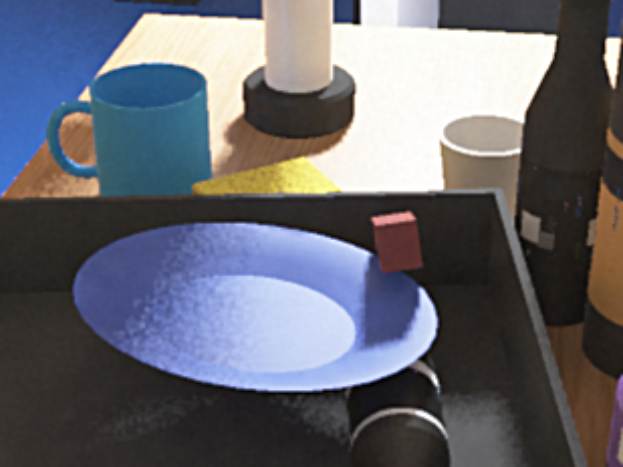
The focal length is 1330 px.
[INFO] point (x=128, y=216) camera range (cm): 89.6
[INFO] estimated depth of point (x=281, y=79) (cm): 113.6
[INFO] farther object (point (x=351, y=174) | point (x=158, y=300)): point (x=351, y=174)
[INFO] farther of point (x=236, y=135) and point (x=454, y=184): point (x=236, y=135)
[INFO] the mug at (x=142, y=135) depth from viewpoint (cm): 97.7
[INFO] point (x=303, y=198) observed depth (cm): 89.3
